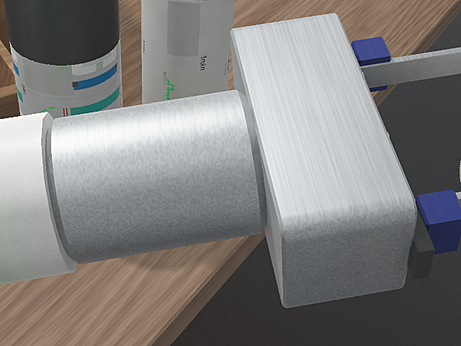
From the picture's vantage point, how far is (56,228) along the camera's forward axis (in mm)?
274

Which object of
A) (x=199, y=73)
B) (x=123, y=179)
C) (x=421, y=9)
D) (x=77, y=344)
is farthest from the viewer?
(x=421, y=9)

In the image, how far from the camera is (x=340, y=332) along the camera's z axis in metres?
1.458

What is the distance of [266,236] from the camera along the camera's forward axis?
0.302 meters

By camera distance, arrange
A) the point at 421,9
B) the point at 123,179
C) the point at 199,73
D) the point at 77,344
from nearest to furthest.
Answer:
the point at 123,179 → the point at 77,344 → the point at 199,73 → the point at 421,9

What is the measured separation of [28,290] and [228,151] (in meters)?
0.326

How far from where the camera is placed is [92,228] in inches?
10.73

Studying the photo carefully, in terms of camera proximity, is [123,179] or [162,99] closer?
[123,179]

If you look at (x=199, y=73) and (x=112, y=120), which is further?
(x=199, y=73)

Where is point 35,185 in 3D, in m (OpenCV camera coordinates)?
(-0.068, 0.004, 0.265)

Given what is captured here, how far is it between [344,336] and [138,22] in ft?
2.770

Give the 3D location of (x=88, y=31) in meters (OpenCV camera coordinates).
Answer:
(-0.092, -0.092, 0.493)

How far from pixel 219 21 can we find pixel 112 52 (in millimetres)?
115

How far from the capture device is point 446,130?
1969mm

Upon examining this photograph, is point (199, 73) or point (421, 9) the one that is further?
point (421, 9)

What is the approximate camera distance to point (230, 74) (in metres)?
0.773

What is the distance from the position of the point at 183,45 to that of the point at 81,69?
0.388ft

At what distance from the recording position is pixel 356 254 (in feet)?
0.853

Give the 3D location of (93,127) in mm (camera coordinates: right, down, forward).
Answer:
(-51, -17, 278)

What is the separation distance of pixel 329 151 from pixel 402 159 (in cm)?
164.7

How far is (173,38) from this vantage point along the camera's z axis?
1.969 feet

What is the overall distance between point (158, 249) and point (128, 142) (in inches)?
1.75

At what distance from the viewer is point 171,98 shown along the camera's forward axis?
639mm
